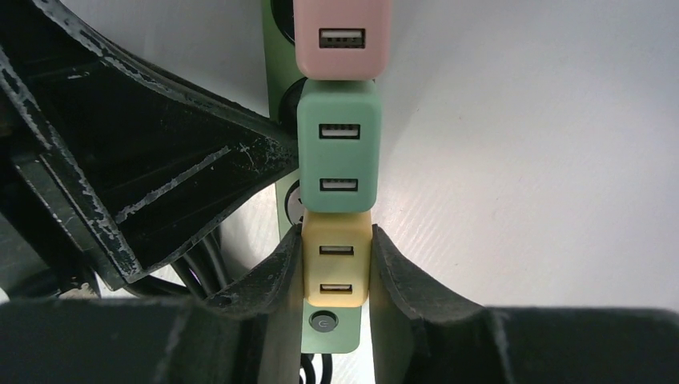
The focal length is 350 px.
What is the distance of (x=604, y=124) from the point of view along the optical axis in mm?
182

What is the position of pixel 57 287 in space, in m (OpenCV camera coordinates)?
(-0.074, 0.025, 0.089)

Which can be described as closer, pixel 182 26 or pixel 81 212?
pixel 81 212

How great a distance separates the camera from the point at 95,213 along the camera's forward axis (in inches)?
3.56

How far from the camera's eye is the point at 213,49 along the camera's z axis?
162 millimetres

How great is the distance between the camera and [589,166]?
193 mm

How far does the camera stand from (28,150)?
0.078 m

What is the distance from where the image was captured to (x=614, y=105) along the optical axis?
0.580 feet

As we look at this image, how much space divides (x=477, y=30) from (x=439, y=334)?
156mm

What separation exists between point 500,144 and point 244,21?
0.144m

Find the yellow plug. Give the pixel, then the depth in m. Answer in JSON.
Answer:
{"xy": [337, 273], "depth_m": 0.129}

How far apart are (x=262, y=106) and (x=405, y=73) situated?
0.241 ft

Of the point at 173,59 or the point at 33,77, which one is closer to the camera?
the point at 33,77

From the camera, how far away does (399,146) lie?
187mm

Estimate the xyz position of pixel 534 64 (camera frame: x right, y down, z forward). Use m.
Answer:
(0.094, -0.062, 0.167)

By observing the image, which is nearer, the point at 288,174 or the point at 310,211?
the point at 310,211

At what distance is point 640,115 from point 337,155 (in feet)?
0.580

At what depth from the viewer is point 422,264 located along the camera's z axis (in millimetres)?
226
